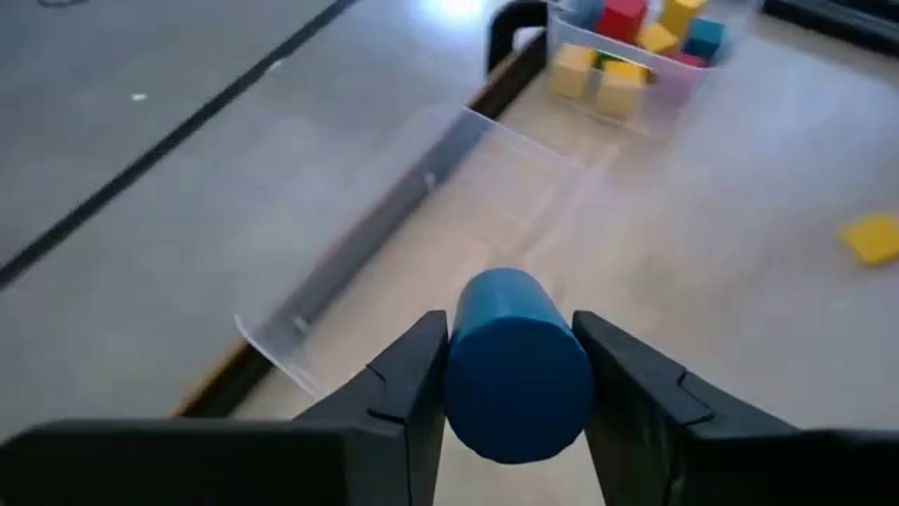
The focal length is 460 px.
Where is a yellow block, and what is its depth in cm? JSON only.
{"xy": [873, 236], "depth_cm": 32.7}
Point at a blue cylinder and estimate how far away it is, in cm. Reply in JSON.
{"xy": [520, 374], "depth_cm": 8.1}
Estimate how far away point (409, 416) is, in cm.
6.4
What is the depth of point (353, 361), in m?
0.309
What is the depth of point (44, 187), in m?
1.461
